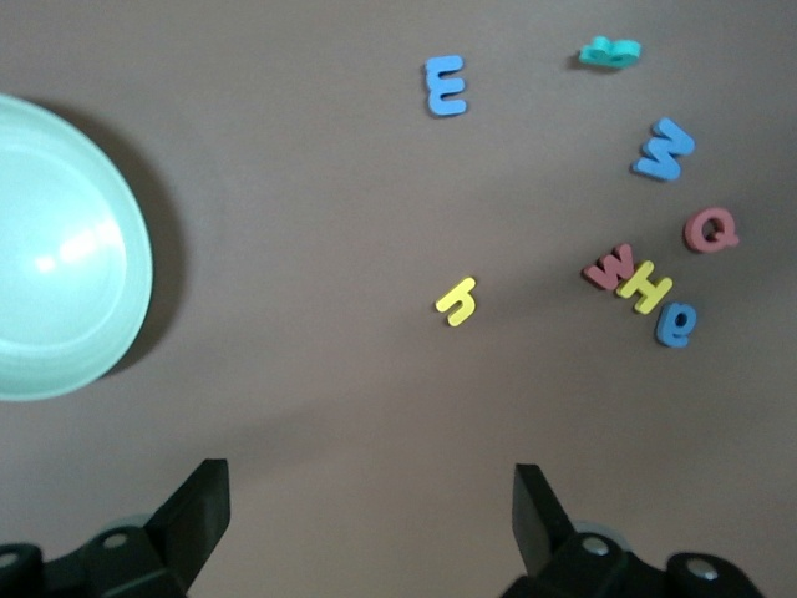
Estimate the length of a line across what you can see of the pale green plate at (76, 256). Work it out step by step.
Actual size: about 17.2 cm
Edge pixels: (75, 128), (75, 389)
Apparent size = 389 - 128 = 261 px
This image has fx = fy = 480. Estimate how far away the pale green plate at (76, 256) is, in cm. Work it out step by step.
Distance from the camera = focal length * actual size / apparent size = 480 * 17.2 / 261 = 31.6 cm
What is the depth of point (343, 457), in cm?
38.1
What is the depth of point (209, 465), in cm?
14.3
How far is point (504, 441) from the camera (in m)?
0.39
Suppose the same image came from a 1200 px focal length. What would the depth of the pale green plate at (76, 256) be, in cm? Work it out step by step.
Distance from the camera = focal length * actual size / apparent size = 1200 * 17.2 / 261 = 79.1 cm
